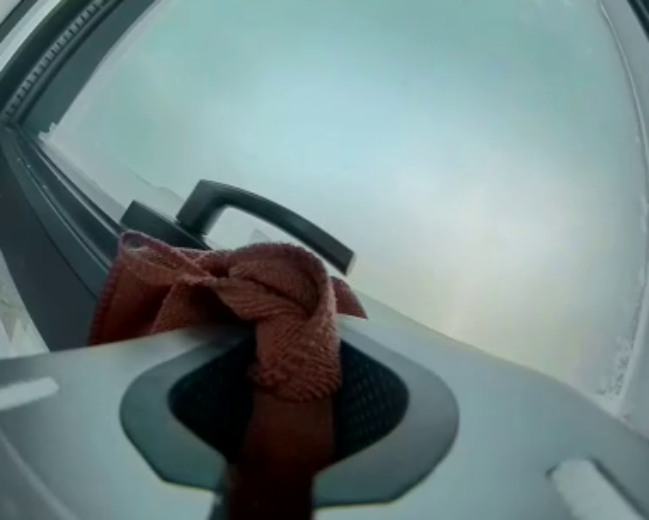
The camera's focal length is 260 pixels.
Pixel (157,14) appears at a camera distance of 25.3 cm.
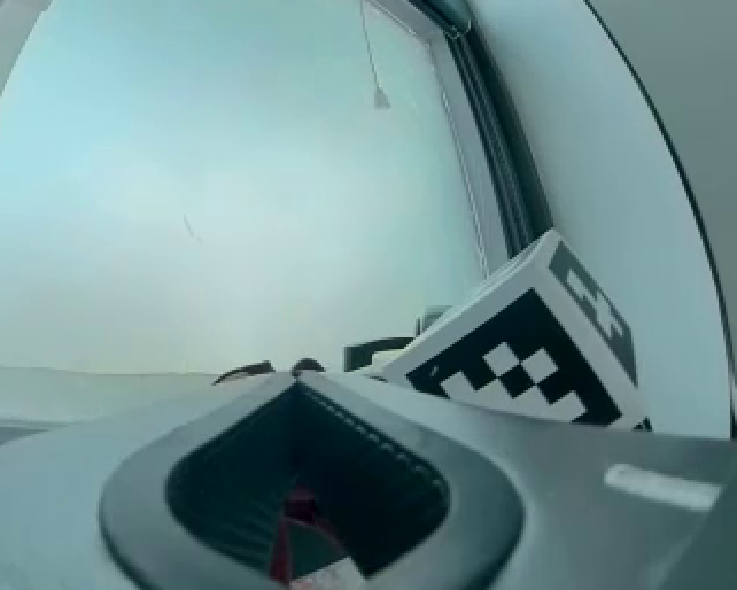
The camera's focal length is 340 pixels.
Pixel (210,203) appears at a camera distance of 27.8 cm.
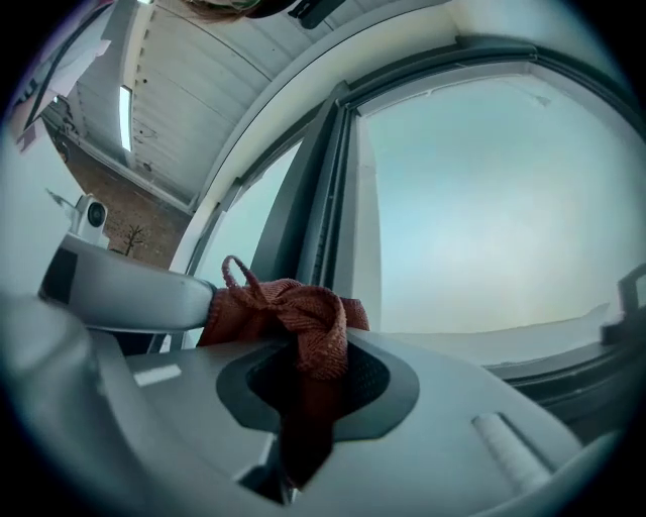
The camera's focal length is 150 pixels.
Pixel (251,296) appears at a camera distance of 9.2 cm.
